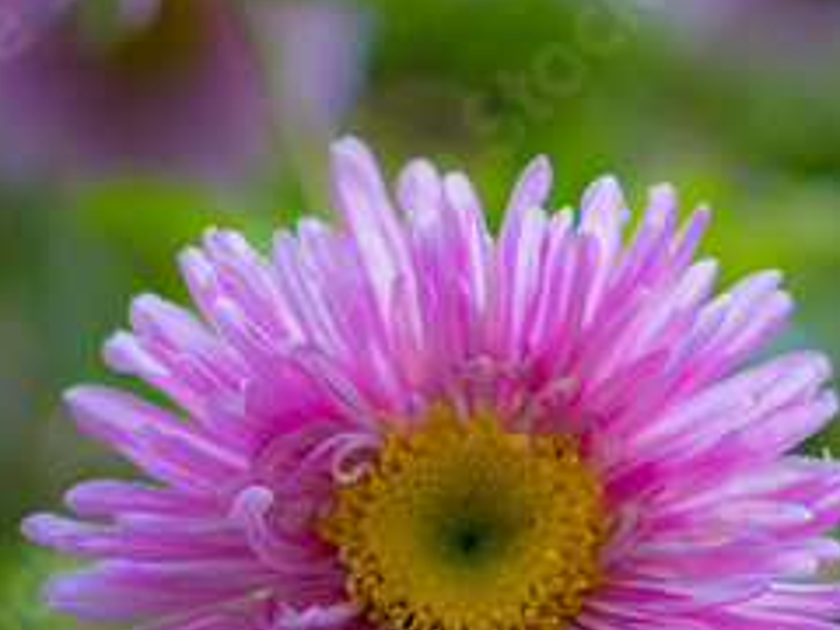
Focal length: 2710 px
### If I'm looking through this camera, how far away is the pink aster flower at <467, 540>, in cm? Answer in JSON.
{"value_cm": 21.8}

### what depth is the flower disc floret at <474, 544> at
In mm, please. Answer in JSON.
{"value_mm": 218}

